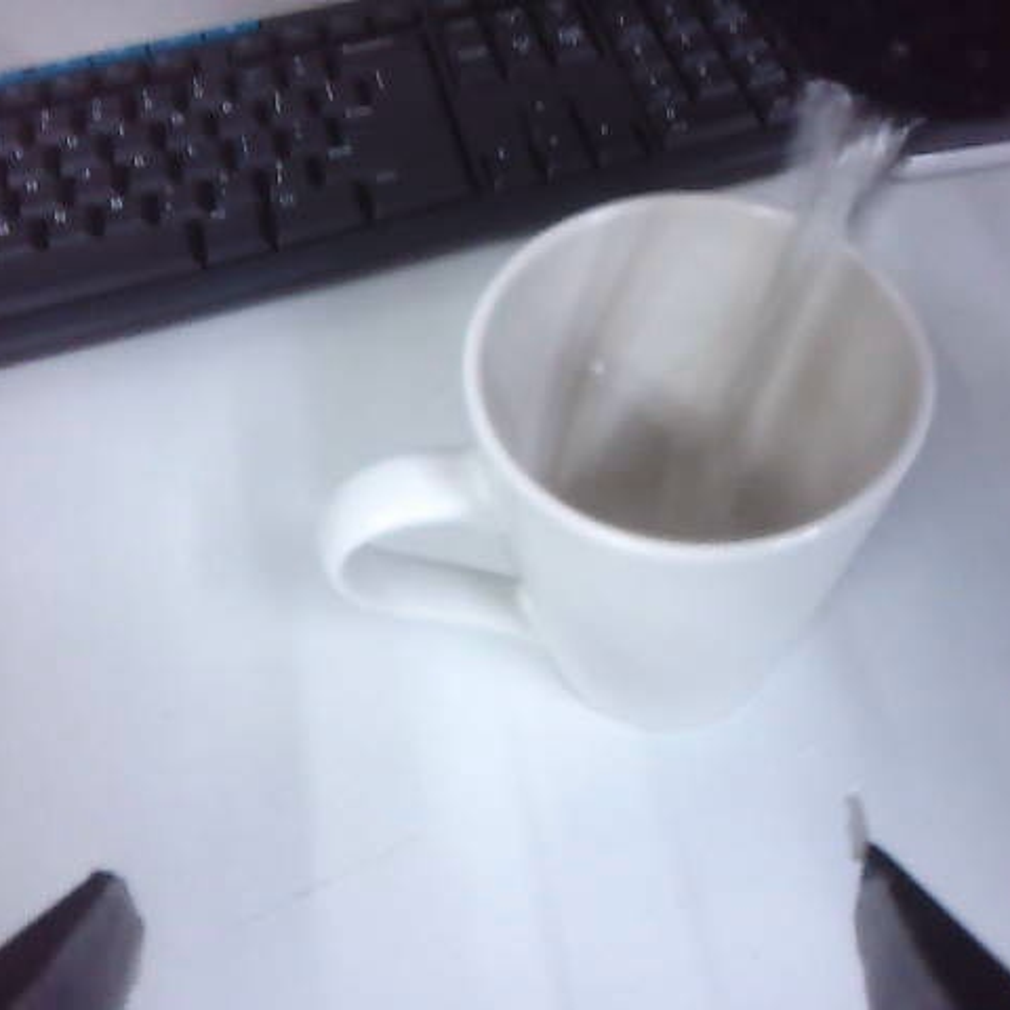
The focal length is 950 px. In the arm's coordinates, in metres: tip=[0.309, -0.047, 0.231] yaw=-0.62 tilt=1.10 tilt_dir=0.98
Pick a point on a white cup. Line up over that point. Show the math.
White cup: pixel (699, 466)
Spot straight below the gripper: below the image
Gap right in the image ≈ 0.035 m
Gap up in the image ≈ 0.135 m
Image right, in the arm's axes = (cos(yaw), sin(yaw)) = (cos(-0.62), sin(-0.62)) = (0.814, -0.581)
Image up, in the arm's axes = (-sin(yaw), cos(yaw)) = (0.581, 0.814)
Move = gap right × image right + gap up × image up = 0.035 × (0.814, -0.581) + 0.135 × (0.581, 0.814) = (0.107, 0.090) m
Target = tip + move = (0.309, -0.047) + (0.107, 0.090) = (0.416, 0.043) m
Distance to move = √(0.107² + 0.090²) = 0.140 m
Lined up already (within 0.02 m)? 0.140 ≥ 0.02, so no
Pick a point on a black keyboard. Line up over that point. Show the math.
Black keyboard: pixel (207, 148)
Spot straight below the gripper: below the image
Gap right in the image ≈ -0.136 m
Gap up in the image ≈ 0.280 m
Image right, in the arm's axes = (cos(yaw), sin(yaw)) = (cos(-0.62), sin(-0.62)) = (0.814, -0.581)
Image up, in the arm's axes = (-sin(yaw), cos(yaw)) = (0.581, 0.814)
Move = gap right × image right + gap up × image up = -0.136 × (0.814, -0.581) + 0.280 × (0.581, 0.814) = (0.052, 0.307) m
Target = tip + move = (0.309, -0.047) + (0.052, 0.307) = (0.361, 0.260) m
Distance to move = √(0.052² + 0.307²) = 0.311 m
Lined up already (within 0.02 m)? 0.311 ≥ 0.02, so no
